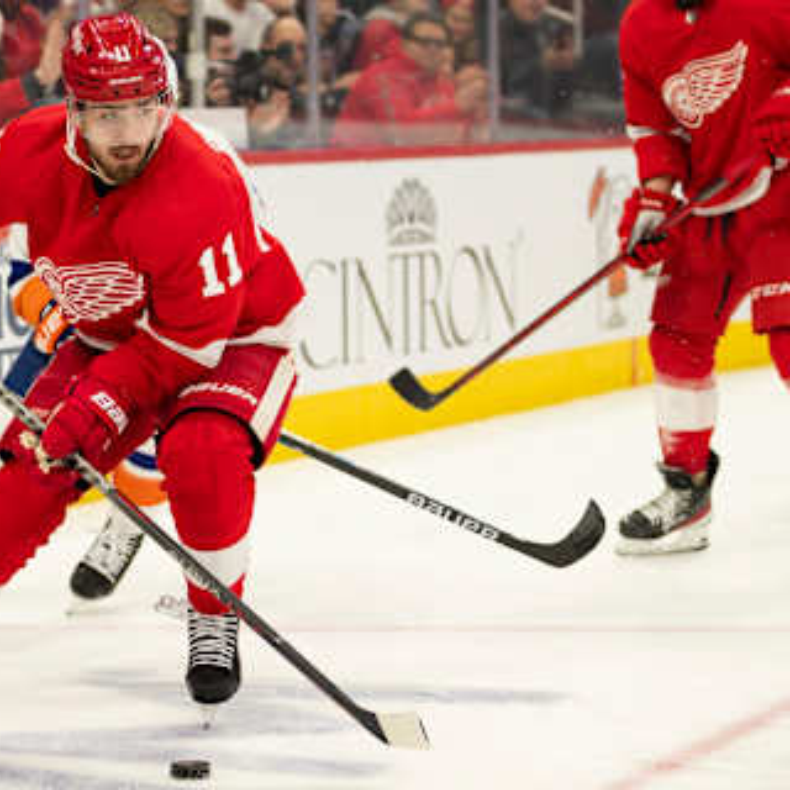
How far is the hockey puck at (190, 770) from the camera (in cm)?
584.8
